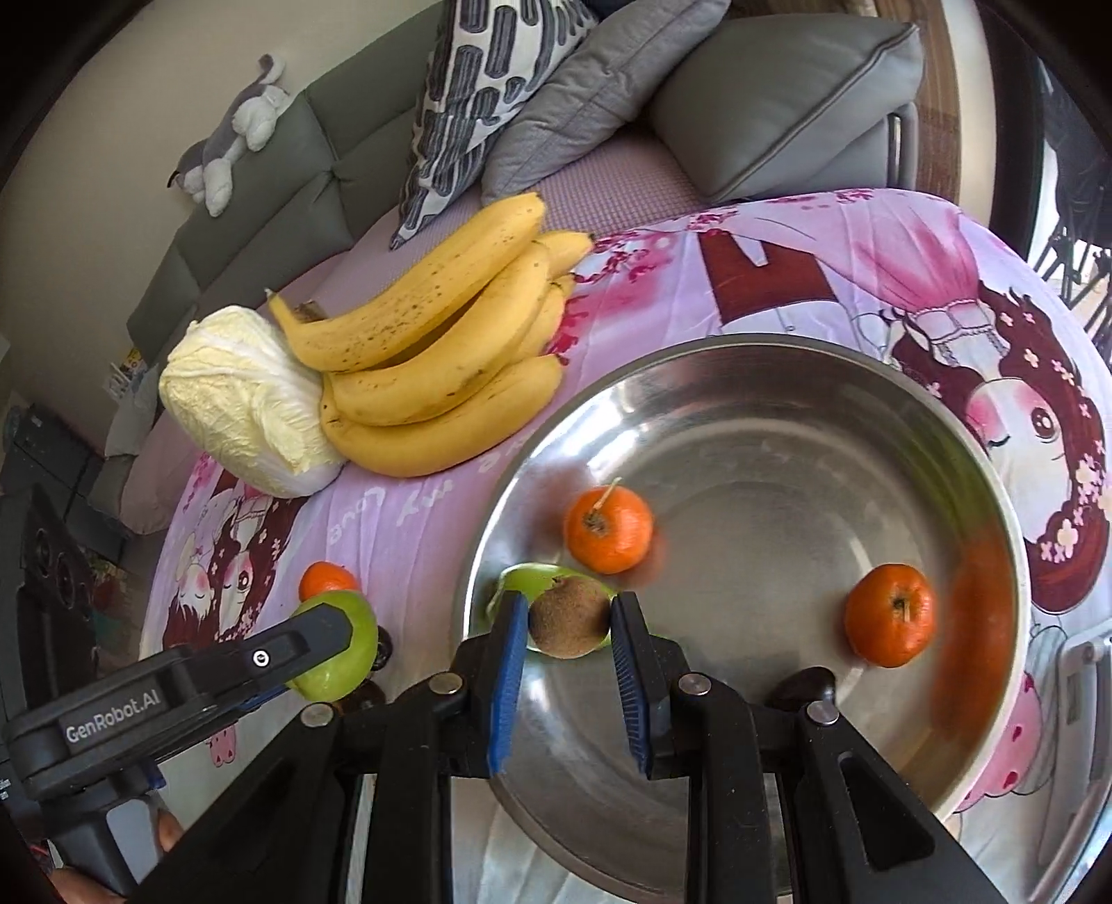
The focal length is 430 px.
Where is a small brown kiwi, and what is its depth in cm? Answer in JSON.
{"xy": [569, 616], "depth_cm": 11.7}
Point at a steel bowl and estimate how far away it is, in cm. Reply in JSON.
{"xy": [789, 466], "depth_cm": 17.0}
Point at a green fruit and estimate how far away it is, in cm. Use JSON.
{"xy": [338, 676], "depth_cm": 13.7}
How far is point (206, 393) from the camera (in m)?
0.182
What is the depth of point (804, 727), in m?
0.061
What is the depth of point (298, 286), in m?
0.836
